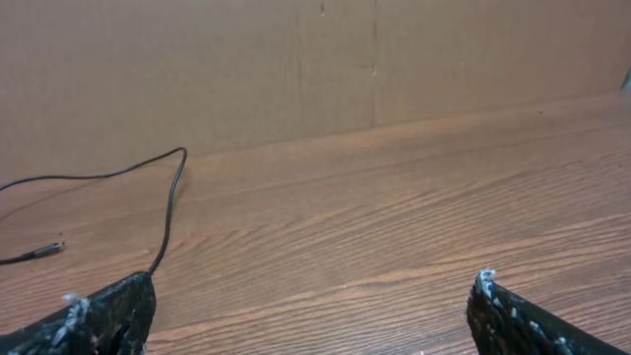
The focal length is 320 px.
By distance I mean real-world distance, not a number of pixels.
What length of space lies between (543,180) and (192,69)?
566mm

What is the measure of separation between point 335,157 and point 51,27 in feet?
1.529

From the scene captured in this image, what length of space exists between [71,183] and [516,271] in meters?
0.645

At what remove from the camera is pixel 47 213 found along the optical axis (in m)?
0.453

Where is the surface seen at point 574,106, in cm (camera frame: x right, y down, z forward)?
(58.1, -15.9, 71.5)

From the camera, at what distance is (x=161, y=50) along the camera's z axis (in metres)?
0.512

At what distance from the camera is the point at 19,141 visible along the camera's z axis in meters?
0.514

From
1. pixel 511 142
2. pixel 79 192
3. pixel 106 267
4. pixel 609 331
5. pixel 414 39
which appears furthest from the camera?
pixel 414 39

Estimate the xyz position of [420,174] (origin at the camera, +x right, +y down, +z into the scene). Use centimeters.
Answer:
(15.9, -0.5, 49.0)

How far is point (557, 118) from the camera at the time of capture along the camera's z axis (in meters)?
0.656

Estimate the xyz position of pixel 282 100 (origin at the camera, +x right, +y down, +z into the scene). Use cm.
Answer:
(-6.2, -14.2, 59.9)

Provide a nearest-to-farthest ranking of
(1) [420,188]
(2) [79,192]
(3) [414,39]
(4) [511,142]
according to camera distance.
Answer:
(1) [420,188] < (2) [79,192] < (4) [511,142] < (3) [414,39]

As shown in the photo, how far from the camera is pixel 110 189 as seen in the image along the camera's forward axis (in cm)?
50.2

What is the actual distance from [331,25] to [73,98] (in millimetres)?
441

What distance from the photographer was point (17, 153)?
521mm

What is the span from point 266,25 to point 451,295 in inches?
19.06

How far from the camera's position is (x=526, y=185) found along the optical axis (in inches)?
17.56

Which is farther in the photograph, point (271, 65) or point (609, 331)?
point (271, 65)

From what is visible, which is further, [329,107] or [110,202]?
[329,107]

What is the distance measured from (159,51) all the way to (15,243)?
331 mm

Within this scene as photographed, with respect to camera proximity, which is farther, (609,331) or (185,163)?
(185,163)

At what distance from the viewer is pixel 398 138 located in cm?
61.2

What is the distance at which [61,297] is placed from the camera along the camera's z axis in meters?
0.317
